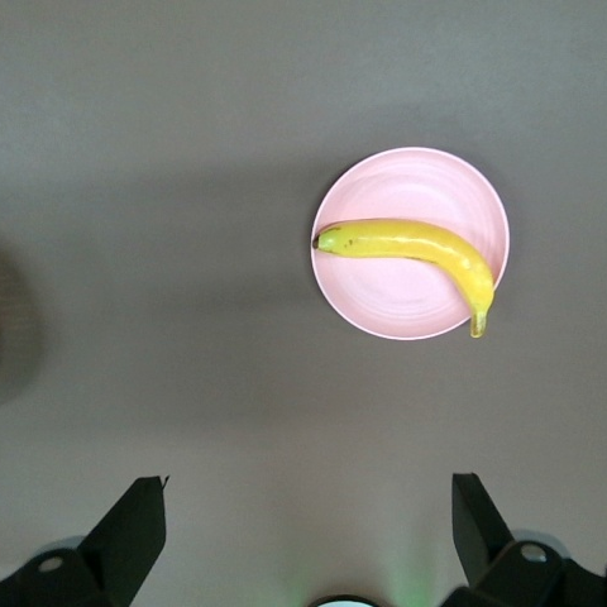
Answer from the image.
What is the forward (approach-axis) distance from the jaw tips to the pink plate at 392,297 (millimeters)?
Along the tool axis, the pink plate at 392,297 sits beyond the tool tip by 366 mm.

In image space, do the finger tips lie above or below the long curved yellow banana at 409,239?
In the 2D image, the finger tips are below the long curved yellow banana at 409,239.

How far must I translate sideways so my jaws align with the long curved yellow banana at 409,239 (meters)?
The side-to-side move that centers the gripper on the long curved yellow banana at 409,239 is 0.080 m to the right.

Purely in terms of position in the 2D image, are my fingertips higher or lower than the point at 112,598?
In the 2D image, the fingertips appear higher than the point at 112,598.

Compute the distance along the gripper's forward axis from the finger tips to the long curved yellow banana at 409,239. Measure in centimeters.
For the fingertips to be even with the long curved yellow banana at 409,239, the arm must advance 32.4 cm.

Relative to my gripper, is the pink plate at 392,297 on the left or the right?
Relative to my fingers, the pink plate at 392,297 is on my right.

